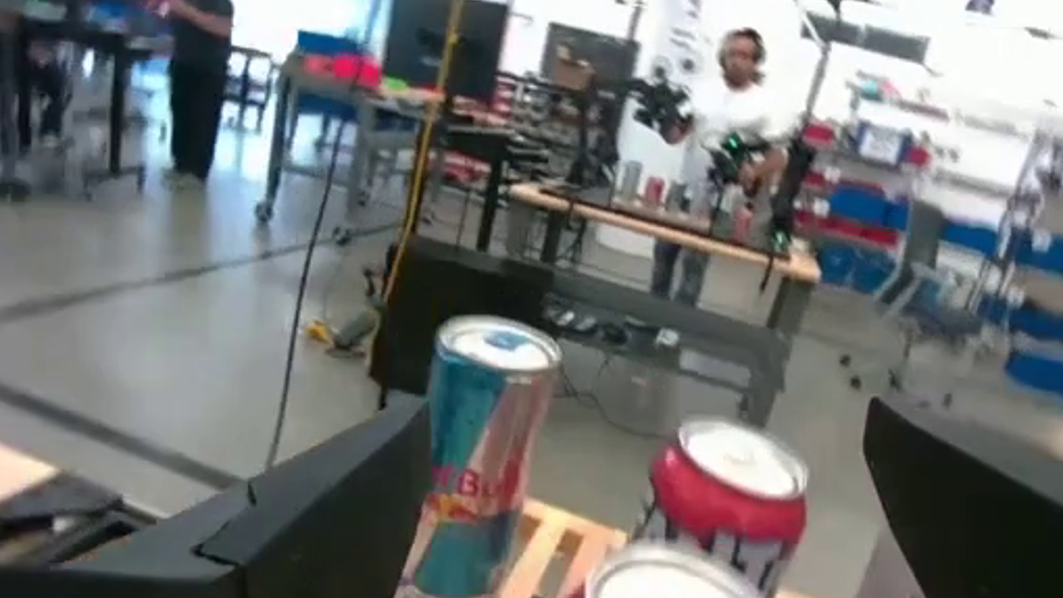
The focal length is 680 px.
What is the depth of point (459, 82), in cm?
299.4
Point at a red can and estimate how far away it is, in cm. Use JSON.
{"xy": [726, 507], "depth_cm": 25.0}
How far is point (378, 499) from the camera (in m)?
0.09
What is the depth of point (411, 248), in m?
2.43
